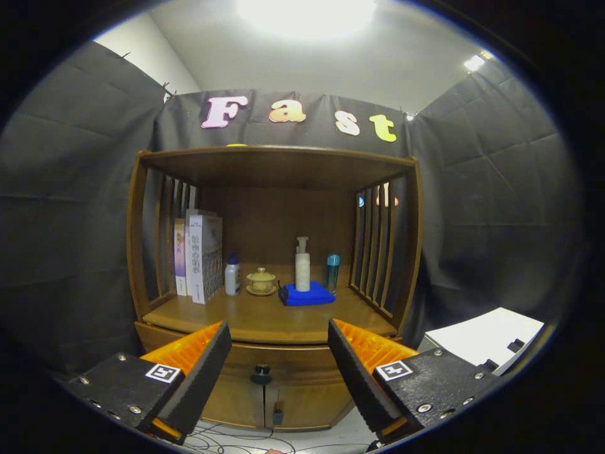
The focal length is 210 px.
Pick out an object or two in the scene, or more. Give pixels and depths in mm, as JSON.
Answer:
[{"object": "drawer", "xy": [278, 358], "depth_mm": 300}, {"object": "bench", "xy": [271, 318], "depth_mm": 409}, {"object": "blue cloth", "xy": [308, 294], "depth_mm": 534}]

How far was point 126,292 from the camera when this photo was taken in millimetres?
657

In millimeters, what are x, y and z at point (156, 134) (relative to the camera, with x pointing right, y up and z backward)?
(-866, 676, -915)

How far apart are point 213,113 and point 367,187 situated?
45.34 inches

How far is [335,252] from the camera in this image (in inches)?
26.93

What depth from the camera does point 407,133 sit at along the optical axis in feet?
4.143

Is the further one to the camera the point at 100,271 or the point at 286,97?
the point at 286,97

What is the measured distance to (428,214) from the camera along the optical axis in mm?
1068

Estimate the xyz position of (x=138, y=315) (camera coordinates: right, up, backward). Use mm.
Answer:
(-326, -205, -284)

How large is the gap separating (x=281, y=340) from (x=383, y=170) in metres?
0.432

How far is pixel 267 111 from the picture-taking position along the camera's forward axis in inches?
44.73

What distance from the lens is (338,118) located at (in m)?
1.202

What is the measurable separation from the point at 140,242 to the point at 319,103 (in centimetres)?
142.7

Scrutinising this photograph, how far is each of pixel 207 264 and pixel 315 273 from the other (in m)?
0.354

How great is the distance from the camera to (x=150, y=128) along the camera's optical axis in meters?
0.876

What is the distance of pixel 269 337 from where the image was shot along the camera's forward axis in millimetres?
327

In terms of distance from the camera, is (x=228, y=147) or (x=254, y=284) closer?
(x=228, y=147)

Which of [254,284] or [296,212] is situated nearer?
[254,284]
